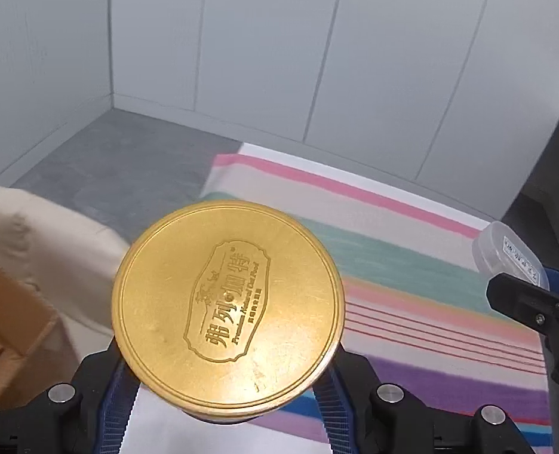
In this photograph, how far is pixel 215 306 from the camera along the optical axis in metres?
0.08

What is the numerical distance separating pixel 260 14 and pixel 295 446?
124.1 cm

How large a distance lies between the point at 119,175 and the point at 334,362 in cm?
126.0

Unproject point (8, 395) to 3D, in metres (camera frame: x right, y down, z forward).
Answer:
(-0.135, 0.088, 0.135)

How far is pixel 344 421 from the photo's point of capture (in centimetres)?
7.4

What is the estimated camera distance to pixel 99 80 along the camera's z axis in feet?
4.40

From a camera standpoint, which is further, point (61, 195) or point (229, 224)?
point (61, 195)

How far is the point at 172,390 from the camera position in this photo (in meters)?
0.07

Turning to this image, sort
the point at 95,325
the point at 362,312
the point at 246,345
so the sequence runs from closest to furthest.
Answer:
1. the point at 246,345
2. the point at 95,325
3. the point at 362,312

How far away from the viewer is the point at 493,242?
173 millimetres

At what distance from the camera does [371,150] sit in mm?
1348

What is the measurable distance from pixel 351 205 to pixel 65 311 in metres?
0.44

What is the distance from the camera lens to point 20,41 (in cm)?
83.5

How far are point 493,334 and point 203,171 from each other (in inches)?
42.90

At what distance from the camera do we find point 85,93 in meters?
1.28

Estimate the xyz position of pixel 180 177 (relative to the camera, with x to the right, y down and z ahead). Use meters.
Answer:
(-0.345, -0.174, 1.249)

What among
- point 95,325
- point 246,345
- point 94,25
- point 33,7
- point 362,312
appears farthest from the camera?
point 94,25

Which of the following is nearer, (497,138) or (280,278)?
(280,278)

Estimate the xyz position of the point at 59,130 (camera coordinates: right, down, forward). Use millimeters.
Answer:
(-848, -386, 1214)

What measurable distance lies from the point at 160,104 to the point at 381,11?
0.97 metres

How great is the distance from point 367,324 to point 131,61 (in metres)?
1.42

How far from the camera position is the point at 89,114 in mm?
1363

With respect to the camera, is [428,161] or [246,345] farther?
[428,161]
